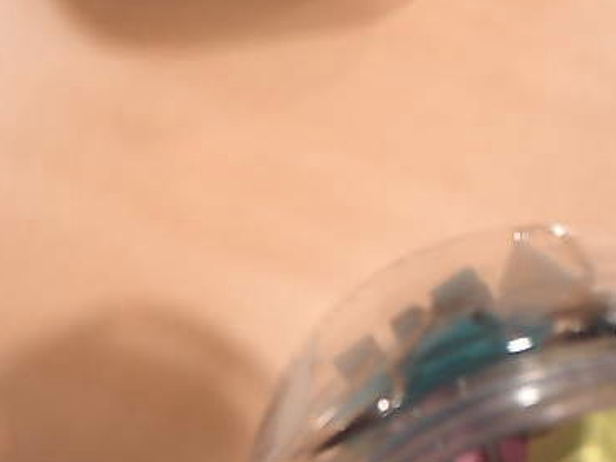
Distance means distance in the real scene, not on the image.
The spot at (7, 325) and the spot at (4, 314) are 0.004 m apart.
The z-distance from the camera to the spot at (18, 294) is 0.252 m.
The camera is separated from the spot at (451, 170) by 0.294 m.
